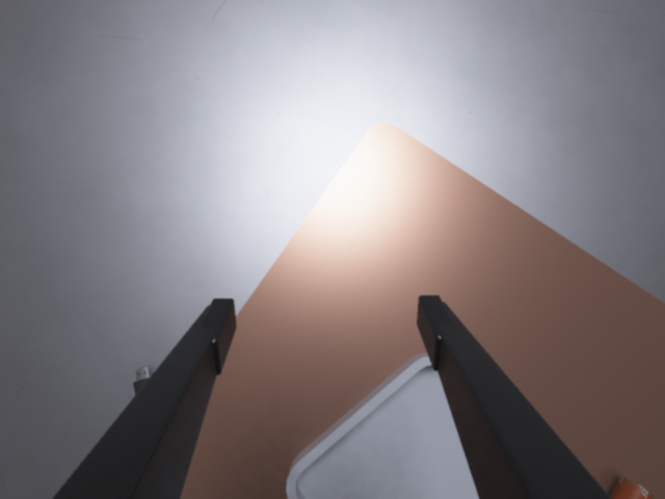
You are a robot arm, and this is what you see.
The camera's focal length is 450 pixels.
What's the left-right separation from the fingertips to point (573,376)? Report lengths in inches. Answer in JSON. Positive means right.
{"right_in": 6.1}
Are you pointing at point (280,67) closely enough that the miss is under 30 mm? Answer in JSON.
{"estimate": false}
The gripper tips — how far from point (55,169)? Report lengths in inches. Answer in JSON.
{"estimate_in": 10.2}
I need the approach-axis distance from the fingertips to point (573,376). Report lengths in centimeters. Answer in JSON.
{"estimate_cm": 12.4}
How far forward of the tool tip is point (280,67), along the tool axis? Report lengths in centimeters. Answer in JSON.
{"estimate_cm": 22.5}
